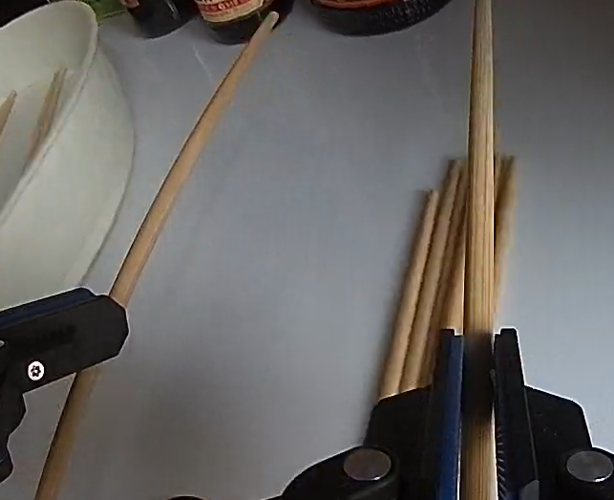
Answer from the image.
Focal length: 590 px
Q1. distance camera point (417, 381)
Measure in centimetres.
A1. 21.4 cm.

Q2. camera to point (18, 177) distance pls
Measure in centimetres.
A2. 37.5 cm.

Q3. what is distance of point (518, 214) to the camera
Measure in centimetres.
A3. 23.9 cm.

